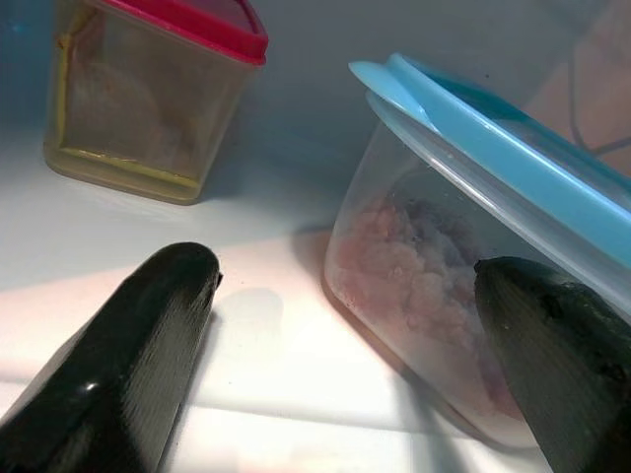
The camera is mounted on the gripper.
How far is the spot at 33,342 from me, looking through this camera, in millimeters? 85 millimeters
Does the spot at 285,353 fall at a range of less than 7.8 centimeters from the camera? No
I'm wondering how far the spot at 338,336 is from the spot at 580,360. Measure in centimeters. 8.2 centimeters
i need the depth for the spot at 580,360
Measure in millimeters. 62 millimeters
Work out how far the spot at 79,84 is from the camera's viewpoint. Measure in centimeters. 12.0 centimeters
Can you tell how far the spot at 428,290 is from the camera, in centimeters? 12.5 centimeters
